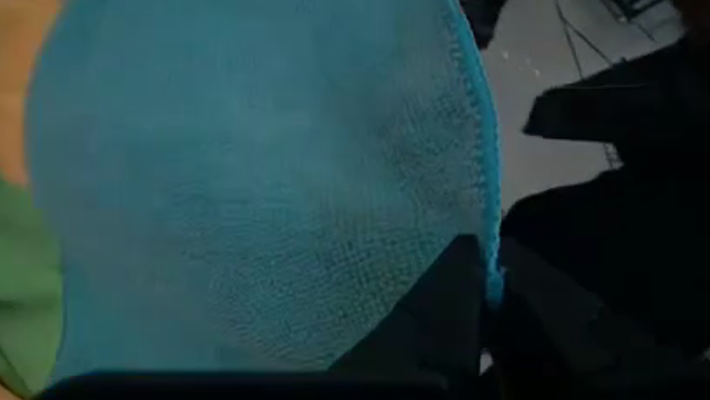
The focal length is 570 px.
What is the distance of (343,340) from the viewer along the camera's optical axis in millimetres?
134

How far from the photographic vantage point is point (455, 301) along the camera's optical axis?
0.074 m

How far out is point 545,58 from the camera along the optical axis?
3.728 m

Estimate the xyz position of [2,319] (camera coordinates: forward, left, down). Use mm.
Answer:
(363, 203, 69)

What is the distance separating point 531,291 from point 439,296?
1.3 centimetres

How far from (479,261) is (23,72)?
1.499 ft

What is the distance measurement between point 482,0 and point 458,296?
0.686 meters

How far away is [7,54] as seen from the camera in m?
0.441

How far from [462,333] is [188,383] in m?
0.037

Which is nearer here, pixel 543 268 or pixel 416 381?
pixel 416 381

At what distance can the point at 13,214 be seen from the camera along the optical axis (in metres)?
0.396

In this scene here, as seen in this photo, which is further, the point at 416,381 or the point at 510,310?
the point at 510,310

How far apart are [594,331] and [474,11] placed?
69.6 centimetres

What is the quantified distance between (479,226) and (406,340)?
5.0 centimetres

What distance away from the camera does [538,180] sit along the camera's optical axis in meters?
2.955

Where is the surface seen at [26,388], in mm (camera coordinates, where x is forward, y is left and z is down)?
(362, 188, 109)

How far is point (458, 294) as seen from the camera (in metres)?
0.077

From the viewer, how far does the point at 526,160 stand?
2949 millimetres

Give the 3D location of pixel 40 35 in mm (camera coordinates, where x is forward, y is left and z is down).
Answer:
(461, 239, -127)

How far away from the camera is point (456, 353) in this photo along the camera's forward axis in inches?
2.41
